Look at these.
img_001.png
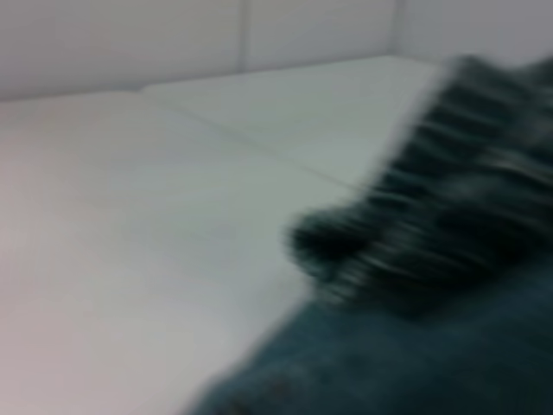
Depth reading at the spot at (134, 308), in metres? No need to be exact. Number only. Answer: 0.29
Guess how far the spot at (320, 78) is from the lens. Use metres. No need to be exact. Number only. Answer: 0.91
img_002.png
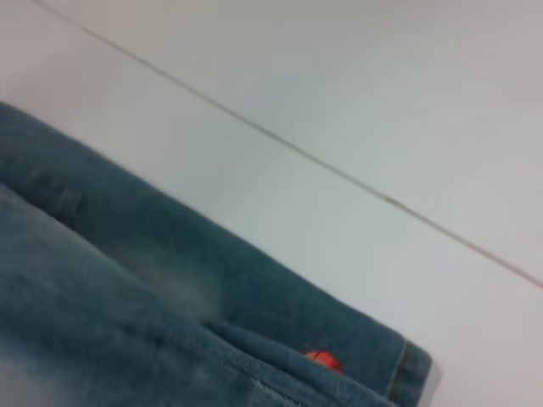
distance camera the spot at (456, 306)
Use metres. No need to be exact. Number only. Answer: 0.33
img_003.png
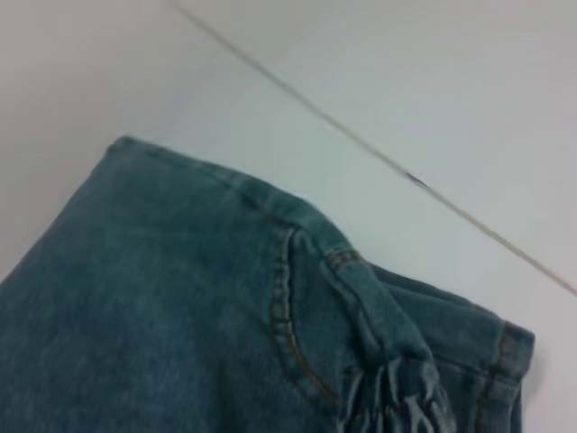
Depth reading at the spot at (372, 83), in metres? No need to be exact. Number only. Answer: 0.40
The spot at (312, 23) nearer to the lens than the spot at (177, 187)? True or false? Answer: false
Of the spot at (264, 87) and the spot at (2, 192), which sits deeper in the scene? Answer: spot at (264, 87)
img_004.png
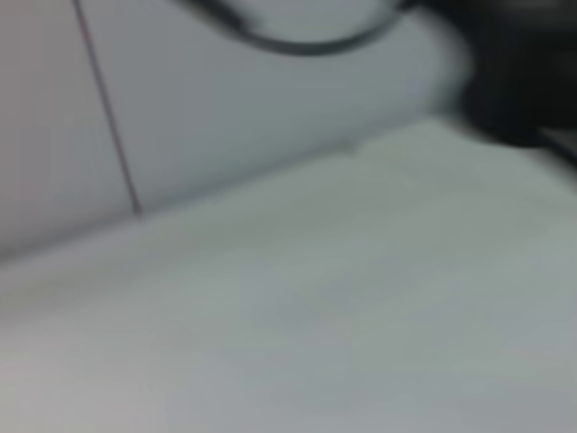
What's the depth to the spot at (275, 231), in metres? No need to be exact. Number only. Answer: 0.76
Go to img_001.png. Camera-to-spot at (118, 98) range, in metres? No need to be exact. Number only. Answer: 0.70
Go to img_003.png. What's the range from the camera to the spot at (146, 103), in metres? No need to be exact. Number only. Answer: 0.35
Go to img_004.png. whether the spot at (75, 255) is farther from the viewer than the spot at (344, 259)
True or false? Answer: true
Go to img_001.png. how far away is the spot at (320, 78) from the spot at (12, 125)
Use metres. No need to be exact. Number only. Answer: 0.52
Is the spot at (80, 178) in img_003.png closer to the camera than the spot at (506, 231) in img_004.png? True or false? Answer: true
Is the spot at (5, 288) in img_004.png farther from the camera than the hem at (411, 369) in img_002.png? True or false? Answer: true
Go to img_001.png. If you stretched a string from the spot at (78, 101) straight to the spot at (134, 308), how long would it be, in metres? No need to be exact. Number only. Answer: 0.46
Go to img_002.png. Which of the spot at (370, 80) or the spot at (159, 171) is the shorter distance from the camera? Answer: spot at (159, 171)
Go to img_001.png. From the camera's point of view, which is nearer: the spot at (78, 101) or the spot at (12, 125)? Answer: spot at (12, 125)
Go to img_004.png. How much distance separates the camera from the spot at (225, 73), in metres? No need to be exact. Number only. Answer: 0.86
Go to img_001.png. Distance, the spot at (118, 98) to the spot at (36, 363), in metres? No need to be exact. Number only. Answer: 0.51
